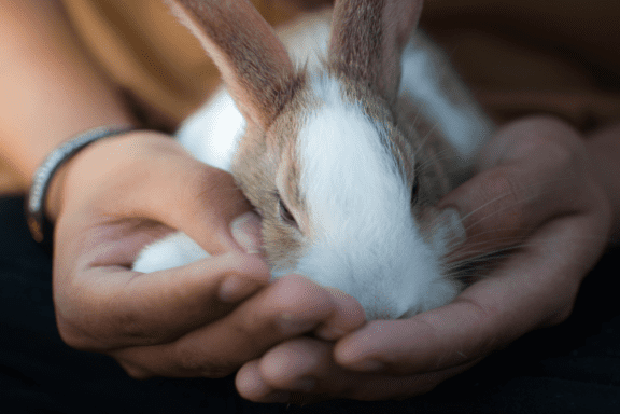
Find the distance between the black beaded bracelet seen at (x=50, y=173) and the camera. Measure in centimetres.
about 27.9 cm

